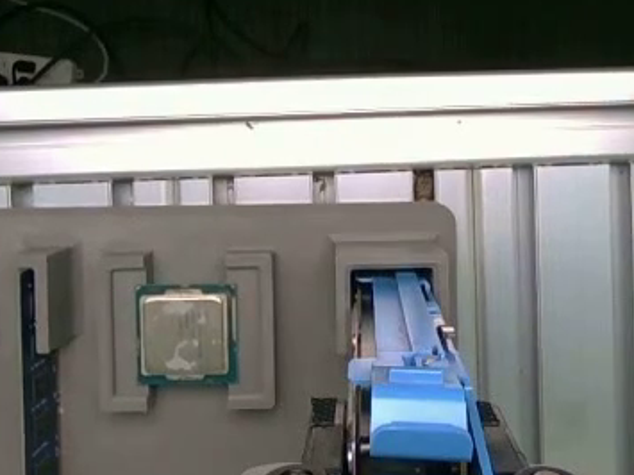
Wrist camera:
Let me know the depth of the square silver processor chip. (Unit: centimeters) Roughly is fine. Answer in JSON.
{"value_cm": 26}
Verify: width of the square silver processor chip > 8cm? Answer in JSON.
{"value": false}
